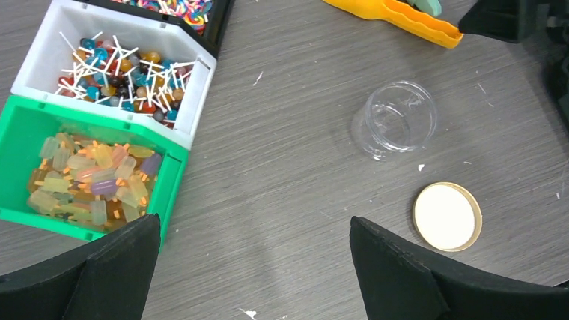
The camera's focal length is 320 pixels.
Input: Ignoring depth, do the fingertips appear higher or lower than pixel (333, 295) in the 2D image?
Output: In the 2D image, the fingertips appear higher than pixel (333, 295).
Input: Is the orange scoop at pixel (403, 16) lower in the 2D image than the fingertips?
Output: No.
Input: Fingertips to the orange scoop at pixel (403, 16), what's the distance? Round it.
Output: Distance is 43cm.
